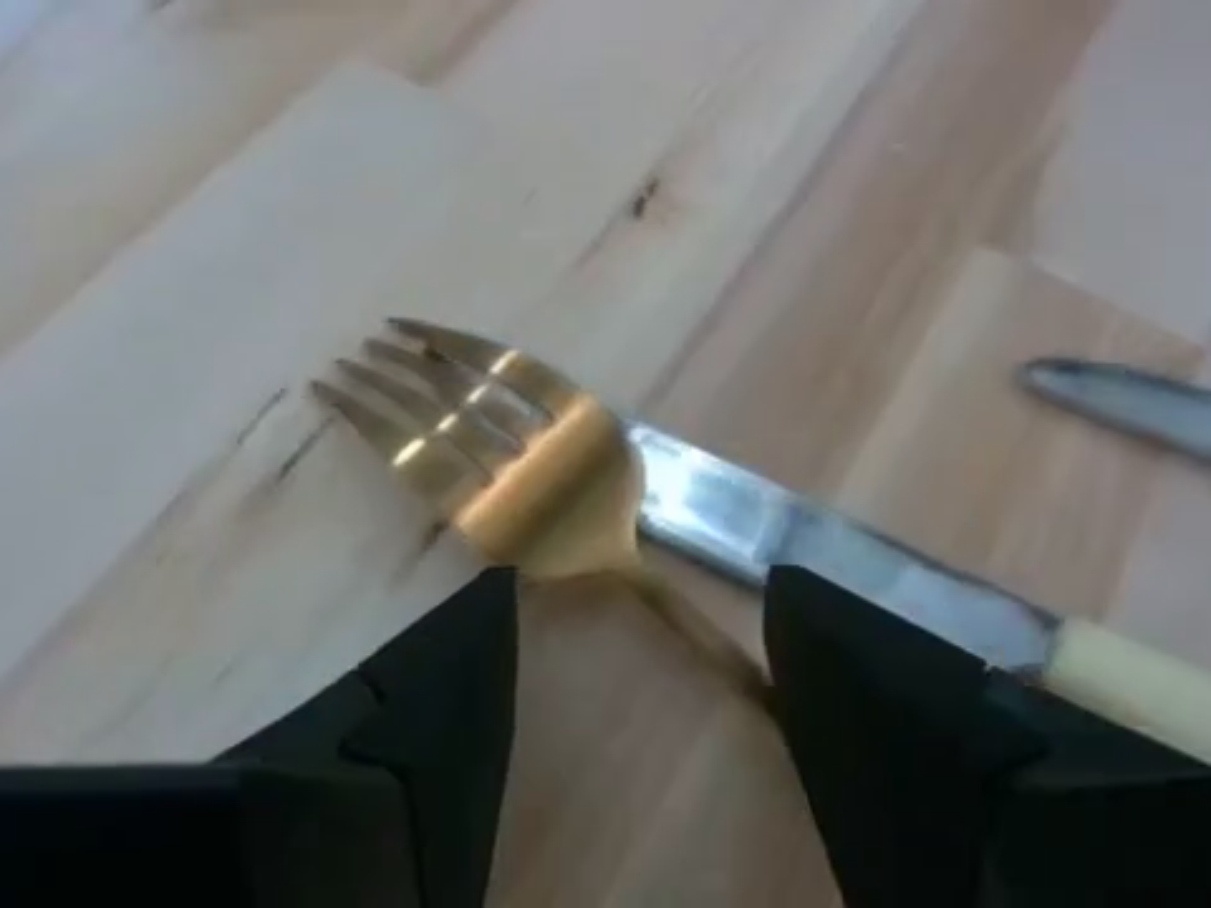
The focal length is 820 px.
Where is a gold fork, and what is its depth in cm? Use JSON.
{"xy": [495, 437], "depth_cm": 11.5}
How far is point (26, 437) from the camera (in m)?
0.131
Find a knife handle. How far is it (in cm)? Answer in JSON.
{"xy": [1129, 682], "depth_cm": 11.7}
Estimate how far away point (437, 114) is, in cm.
16.4
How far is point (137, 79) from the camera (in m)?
0.167
